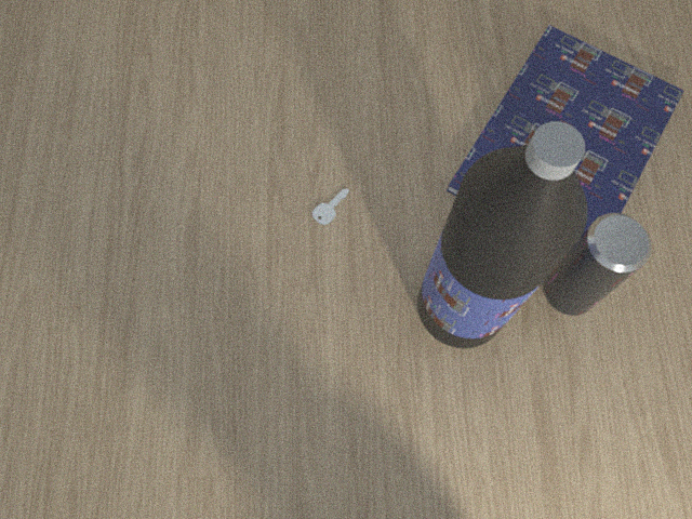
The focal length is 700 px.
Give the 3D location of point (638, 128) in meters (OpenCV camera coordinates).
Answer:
(0.316, -0.142, 0.751)

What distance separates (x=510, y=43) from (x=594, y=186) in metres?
0.20

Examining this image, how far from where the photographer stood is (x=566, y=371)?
667 millimetres

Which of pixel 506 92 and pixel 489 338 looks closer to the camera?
pixel 489 338

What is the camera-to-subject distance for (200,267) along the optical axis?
27.41 inches

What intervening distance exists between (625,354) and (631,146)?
0.23 meters

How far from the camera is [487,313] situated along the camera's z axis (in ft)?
1.84

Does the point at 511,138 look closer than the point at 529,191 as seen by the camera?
No

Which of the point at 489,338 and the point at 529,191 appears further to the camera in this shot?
the point at 489,338

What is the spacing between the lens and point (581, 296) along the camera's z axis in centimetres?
63.3

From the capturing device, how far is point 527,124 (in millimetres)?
749

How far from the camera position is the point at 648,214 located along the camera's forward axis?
72.9 cm

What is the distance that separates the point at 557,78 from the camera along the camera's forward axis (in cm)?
77.2

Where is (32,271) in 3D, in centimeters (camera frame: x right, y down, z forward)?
(-31.0, 1.2, 69.0)

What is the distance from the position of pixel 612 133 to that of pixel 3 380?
0.66 m

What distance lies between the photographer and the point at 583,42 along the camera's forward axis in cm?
79.0

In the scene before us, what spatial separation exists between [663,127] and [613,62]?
9.4 centimetres
